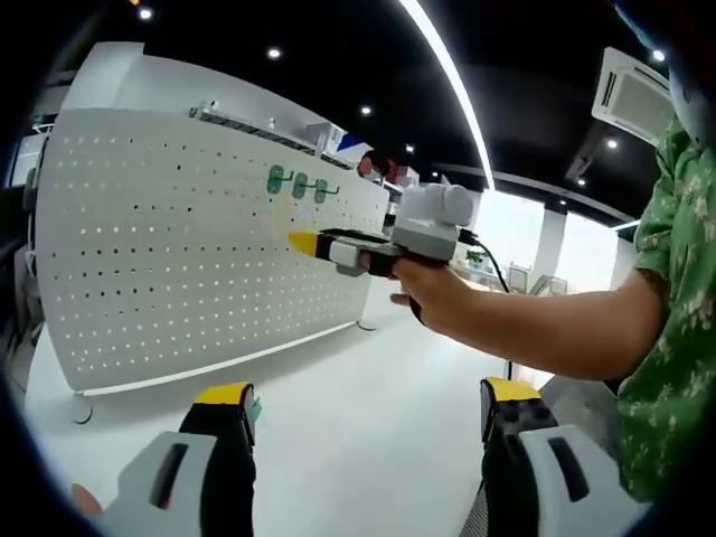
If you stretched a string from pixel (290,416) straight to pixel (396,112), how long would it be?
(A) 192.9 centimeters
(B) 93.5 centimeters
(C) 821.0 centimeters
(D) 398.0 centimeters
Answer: (D) 398.0 centimeters
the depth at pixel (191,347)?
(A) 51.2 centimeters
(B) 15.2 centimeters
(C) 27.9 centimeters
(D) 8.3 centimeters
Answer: (C) 27.9 centimeters
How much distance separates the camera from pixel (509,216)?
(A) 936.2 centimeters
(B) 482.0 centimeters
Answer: (B) 482.0 centimeters
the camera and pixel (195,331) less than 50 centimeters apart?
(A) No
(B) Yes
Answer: (B) Yes
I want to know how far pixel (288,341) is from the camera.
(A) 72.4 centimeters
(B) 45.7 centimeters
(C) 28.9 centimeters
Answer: (B) 45.7 centimeters
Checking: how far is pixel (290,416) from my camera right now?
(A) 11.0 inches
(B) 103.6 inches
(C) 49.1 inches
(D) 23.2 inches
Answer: (A) 11.0 inches
